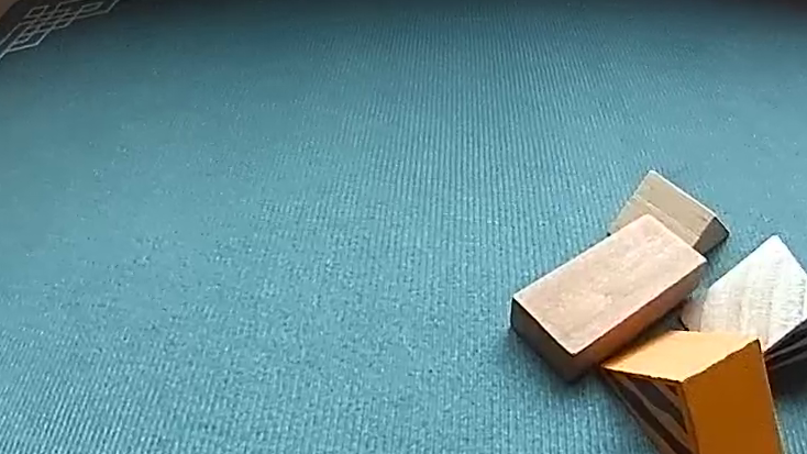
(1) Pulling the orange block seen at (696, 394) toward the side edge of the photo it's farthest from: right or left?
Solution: left
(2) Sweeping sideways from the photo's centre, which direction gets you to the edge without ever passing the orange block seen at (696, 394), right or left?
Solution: left
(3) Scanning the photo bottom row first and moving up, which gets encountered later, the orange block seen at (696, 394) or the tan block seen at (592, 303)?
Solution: the tan block
